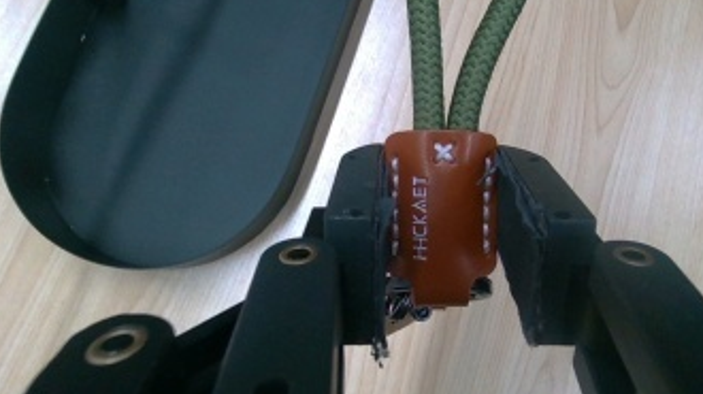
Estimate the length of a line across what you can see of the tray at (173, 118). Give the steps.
Physical span: about 16.1 cm
Opposite edges: (5, 102), (322, 102)
Span in the image = 322 - 5 = 317 px
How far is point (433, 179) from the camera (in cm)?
9.3
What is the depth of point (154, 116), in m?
0.273
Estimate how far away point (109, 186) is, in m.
0.264
